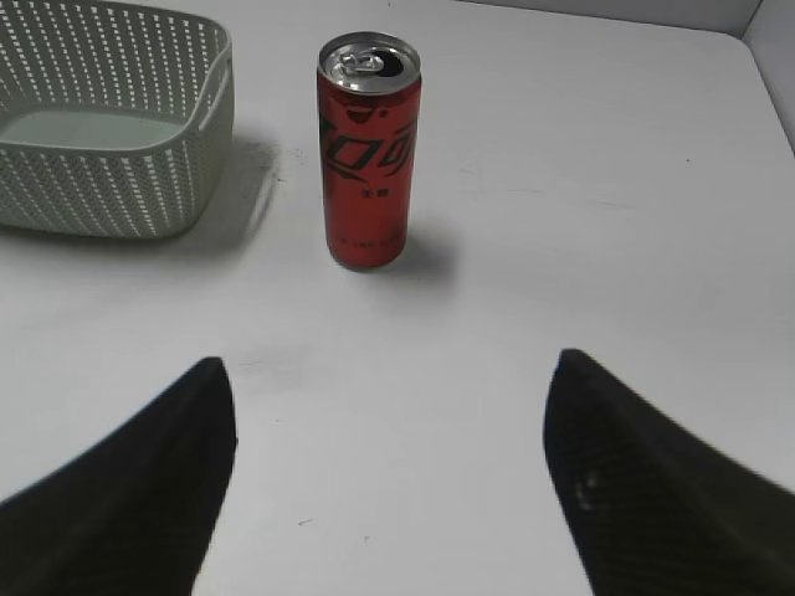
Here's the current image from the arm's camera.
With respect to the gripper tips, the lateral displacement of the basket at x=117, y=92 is 20 cm to the left.
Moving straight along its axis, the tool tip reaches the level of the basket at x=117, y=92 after 39 cm.
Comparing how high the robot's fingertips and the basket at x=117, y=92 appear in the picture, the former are lower.
